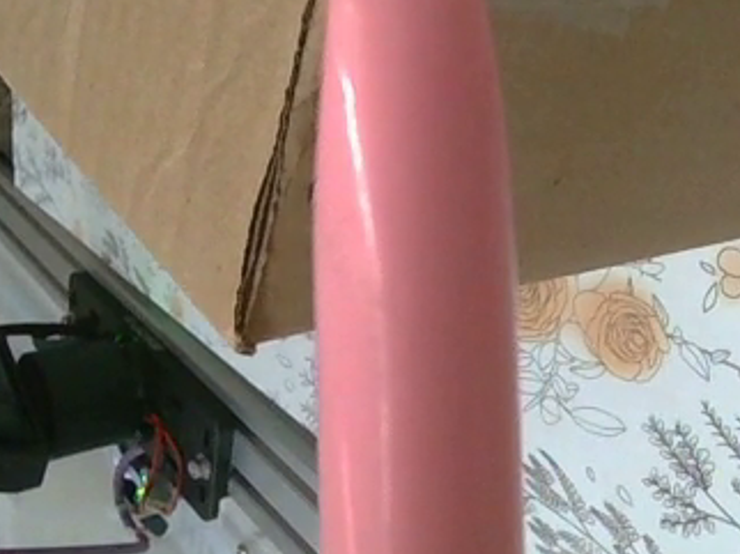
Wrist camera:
Operator: in the picture how much farther away the spot at x=226, y=366 is than the spot at x=587, y=541
Write numbers in words.
Robot: eighteen centimetres
Operator: in the picture how much farther away the spot at x=47, y=295 is than the spot at x=736, y=187
Write numbers in words.
Robot: fifty centimetres
Operator: in the picture how much farther away the spot at x=699, y=129 is than the spot at x=233, y=65
Write numbers in words.
Robot: five centimetres
Operator: What is the depth value of the spot at x=299, y=435? Write numbers in words.
Robot: forty-two centimetres
Operator: Measure the straight-line distance from the spot at x=47, y=295 to the spot at x=587, y=541. Write numbers in words.
Robot: forty-nine centimetres
